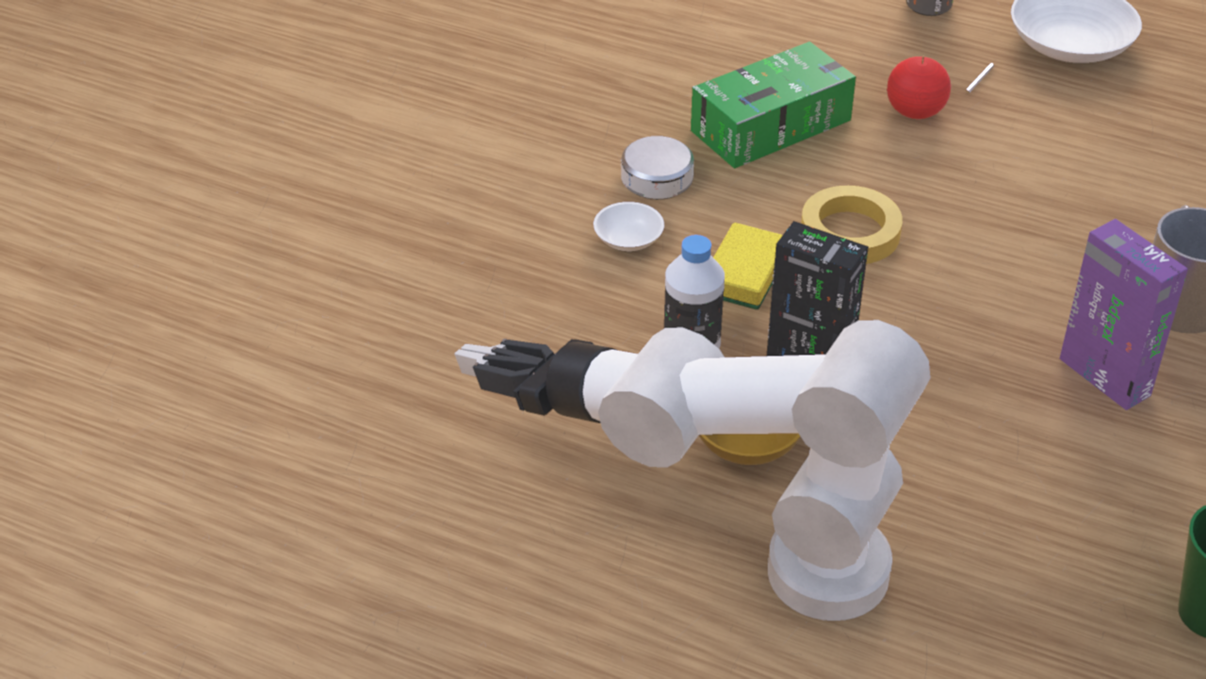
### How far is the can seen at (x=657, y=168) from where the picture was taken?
211 cm

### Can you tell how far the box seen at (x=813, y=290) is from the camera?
180 cm

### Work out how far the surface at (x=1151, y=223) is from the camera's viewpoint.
209 cm

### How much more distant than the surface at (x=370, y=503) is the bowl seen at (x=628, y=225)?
31 cm

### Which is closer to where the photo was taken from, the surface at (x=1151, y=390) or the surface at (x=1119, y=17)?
The surface at (x=1151, y=390)

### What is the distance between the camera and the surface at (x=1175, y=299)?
179 cm

